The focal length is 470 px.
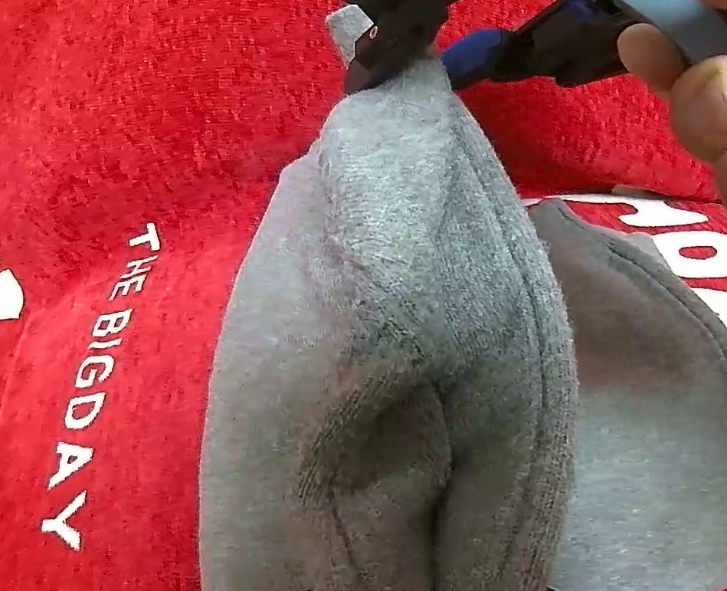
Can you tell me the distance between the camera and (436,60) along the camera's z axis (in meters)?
0.167

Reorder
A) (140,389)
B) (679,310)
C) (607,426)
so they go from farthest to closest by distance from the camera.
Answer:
(140,389) → (679,310) → (607,426)

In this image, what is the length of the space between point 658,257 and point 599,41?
0.216 metres

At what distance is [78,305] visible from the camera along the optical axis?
0.365m

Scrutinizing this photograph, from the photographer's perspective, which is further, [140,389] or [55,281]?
[55,281]

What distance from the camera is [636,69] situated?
8.1 centimetres

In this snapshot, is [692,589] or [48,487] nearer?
[692,589]

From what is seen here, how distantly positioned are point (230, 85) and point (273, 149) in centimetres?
6.0

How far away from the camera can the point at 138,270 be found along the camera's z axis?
0.382m

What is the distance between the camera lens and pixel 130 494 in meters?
0.205

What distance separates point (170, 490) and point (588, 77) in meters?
0.256

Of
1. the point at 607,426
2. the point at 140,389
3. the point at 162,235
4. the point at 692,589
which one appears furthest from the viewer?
the point at 162,235

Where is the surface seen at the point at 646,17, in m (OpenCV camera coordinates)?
(0.053, -0.060, 0.071)

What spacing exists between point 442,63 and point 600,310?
152 millimetres

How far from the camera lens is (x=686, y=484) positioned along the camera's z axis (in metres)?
0.154

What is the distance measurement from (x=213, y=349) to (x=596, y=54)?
0.824 feet

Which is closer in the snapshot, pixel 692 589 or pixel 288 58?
pixel 692 589

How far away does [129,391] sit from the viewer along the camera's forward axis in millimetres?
262

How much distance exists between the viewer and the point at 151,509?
7.77 inches

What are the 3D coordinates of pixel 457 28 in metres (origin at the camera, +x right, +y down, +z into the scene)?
(0.056, -0.186, 0.284)

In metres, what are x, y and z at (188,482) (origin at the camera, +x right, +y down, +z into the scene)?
(-0.089, 0.086, 0.207)

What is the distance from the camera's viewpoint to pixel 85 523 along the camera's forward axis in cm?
19.4

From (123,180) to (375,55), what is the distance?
27.7 centimetres
